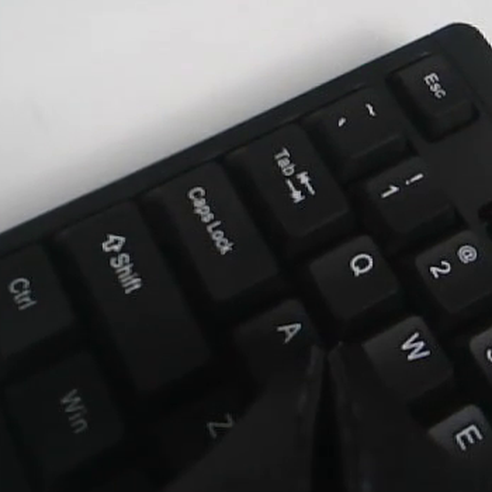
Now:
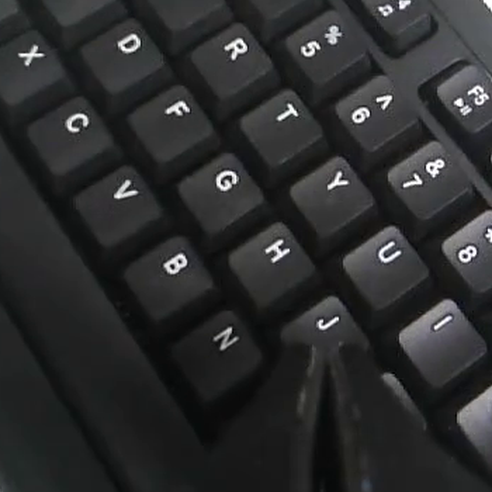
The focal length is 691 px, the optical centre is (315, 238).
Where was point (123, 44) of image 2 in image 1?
out of view
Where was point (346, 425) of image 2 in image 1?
on the gripper
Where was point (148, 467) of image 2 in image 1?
out of view
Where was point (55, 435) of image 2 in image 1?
out of view
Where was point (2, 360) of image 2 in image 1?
out of view
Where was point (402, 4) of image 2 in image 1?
out of view
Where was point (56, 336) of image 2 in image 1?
out of view
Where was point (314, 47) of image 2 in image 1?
out of view
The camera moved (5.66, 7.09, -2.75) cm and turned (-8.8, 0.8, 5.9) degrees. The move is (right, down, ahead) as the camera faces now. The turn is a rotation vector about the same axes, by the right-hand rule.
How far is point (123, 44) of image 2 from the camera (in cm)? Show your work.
Same point in image 1: out of view, so can't triangulate
Depth by eye ~ 15.4 cm
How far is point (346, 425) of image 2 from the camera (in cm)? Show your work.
Same point in image 1: it moves with the camera, so can't triangulate
Depth by eye ~ 8.8 cm
